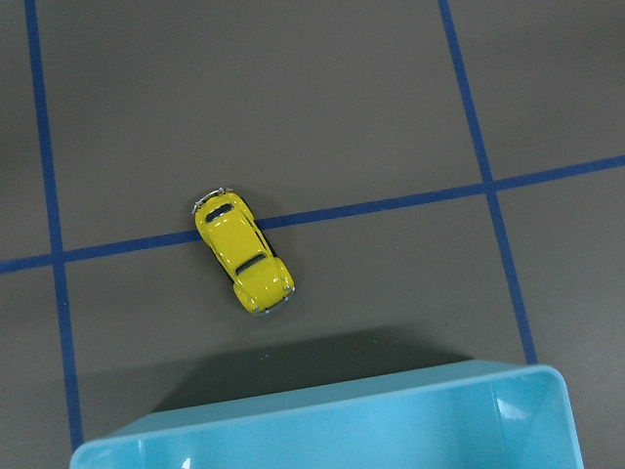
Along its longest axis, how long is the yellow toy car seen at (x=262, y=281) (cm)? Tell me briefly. I'd guess 11.9 cm.
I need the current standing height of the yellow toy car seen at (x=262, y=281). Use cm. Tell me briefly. I'd say 3.3 cm.
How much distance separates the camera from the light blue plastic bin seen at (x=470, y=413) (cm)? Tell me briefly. Looks like 38.9 cm.
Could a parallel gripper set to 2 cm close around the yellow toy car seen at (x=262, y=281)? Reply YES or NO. NO.
